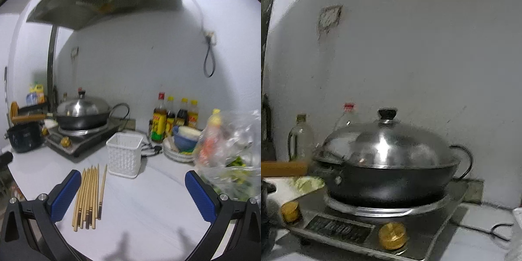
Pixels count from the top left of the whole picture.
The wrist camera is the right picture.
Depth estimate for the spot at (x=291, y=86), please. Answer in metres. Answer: 1.036 m.
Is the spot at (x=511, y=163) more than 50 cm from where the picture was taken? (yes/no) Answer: Yes.
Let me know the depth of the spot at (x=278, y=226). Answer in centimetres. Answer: 46.5 cm.
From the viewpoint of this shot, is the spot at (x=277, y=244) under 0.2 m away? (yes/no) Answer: No.
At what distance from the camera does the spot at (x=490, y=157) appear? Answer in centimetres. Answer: 74.9 cm.
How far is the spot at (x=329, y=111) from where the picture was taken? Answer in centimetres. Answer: 96.3 cm.
